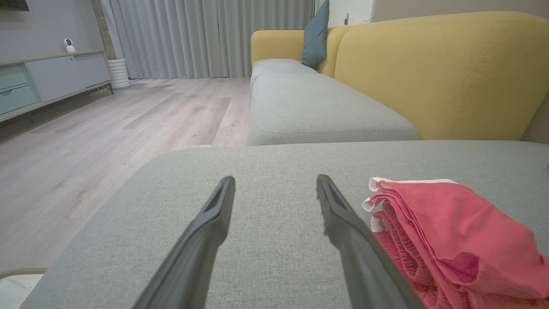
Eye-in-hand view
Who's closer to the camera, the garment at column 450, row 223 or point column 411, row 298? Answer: point column 411, row 298
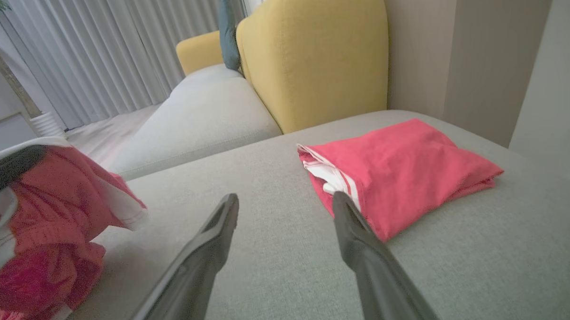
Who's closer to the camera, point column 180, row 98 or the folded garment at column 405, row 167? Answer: folded garment at column 405, row 167
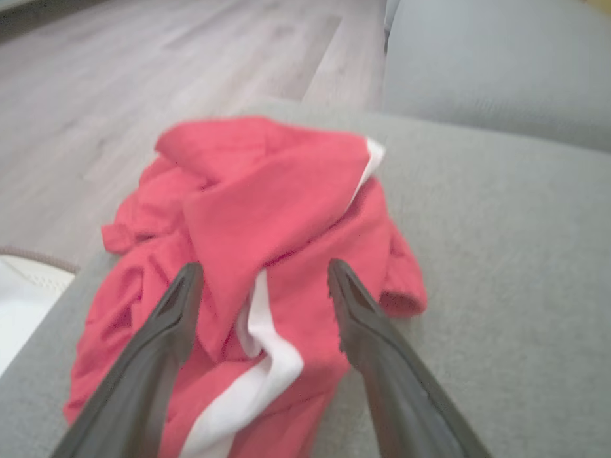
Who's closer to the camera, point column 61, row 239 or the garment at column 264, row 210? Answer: garment at column 264, row 210
